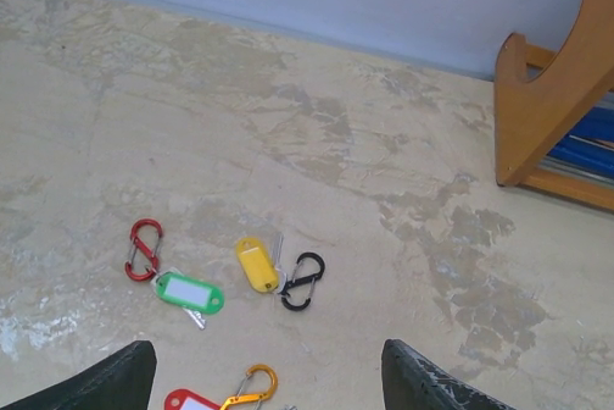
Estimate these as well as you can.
Operator: What is the projected distance from the fingertips to the black clip seen at 294,282 along the approach direction? Roughly is fine.
Robot: Approx. 15 cm.
Operator: How far do the fingertips need to slide left or right to match up with the red clip seen at 150,254? Roughly is fine.
Robot: Probably 10 cm to the left.
Operator: How far sideways must you move the gripper to be aligned with the black clip seen at 294,282? Roughly is fine.
Robot: Just about 1 cm to the right.
Operator: Measured only along the gripper's pointing direction, how far away from the fingertips is the red clip seen at 150,254? Roughly is fine.
Robot: 16 cm or so.
